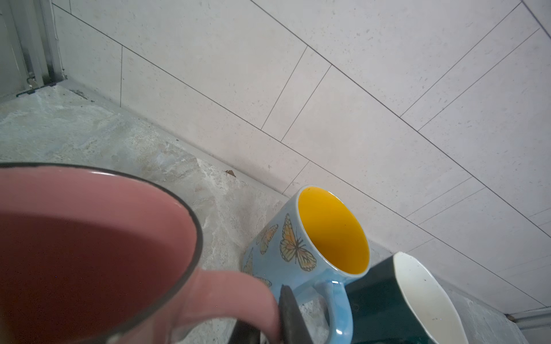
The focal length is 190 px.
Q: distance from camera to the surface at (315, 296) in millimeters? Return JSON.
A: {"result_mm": 155}
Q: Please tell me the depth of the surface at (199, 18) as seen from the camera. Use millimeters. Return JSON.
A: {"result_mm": 228}
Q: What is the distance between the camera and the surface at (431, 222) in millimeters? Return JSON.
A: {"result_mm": 388}
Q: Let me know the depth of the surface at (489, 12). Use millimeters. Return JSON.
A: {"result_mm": 196}
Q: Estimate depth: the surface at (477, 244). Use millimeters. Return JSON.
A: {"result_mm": 409}
